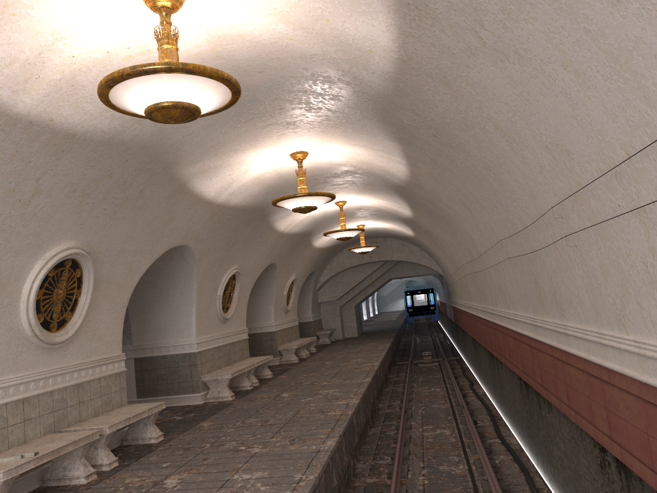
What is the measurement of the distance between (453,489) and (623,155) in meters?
6.46

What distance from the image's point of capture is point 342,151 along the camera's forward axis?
888 centimetres

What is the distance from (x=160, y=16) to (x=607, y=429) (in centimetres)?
454

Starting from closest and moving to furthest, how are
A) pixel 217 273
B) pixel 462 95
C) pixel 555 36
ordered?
pixel 555 36 < pixel 462 95 < pixel 217 273

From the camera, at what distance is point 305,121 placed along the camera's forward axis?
7370 millimetres

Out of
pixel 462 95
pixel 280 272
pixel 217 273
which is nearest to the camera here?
pixel 462 95

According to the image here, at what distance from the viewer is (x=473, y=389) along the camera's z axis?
47.5ft

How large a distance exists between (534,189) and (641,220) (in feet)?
5.49

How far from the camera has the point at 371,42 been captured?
4498mm

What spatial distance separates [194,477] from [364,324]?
30.9 meters

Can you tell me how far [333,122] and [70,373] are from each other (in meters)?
4.52

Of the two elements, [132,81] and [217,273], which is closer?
[132,81]

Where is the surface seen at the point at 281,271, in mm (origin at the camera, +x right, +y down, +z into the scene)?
(-1371, 747, 16771)

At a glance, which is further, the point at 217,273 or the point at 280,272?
the point at 280,272

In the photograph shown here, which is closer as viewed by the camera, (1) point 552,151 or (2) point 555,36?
(2) point 555,36

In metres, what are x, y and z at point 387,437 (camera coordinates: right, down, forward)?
(1.12, 3.64, 10.84)

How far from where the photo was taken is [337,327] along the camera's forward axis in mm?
24704

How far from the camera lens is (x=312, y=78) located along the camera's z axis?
19.0 feet

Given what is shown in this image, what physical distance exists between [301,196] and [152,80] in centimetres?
472

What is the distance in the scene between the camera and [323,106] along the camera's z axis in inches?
263

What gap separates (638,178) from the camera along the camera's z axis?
9.13ft

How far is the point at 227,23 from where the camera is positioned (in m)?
4.68

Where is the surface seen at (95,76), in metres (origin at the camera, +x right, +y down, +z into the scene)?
(-2.04, -1.49, 4.98)
